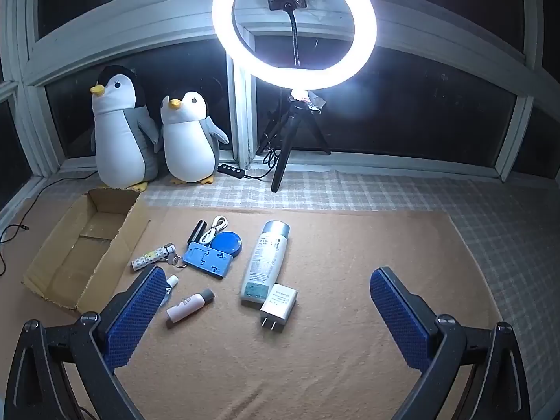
Operator: The white bottle at (264, 265) wider than 3 cm? Return a boolean.
Robot: true
Operator: For a robot that picked up the white bottle at (264, 265), which way would it carry it to reach the cardboard box at (76, 269), left or right in the frame?
Robot: left
